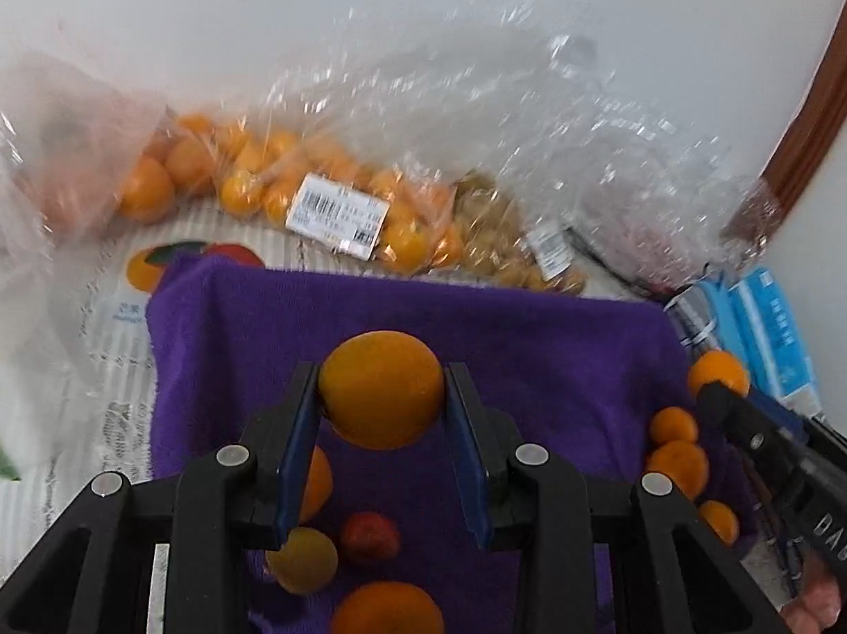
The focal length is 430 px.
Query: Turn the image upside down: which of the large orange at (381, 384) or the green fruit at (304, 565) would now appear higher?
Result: the green fruit
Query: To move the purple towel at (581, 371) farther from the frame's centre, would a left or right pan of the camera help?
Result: left
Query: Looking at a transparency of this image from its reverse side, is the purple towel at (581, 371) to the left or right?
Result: left
